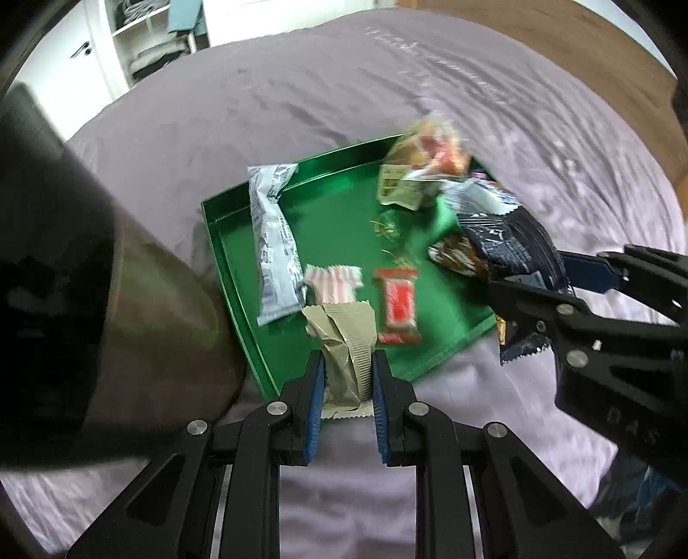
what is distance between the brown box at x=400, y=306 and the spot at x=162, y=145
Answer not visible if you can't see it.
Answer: not visible
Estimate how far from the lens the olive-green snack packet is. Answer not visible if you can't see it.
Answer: about 4.4 inches
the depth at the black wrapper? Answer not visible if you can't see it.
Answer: about 4.3 inches
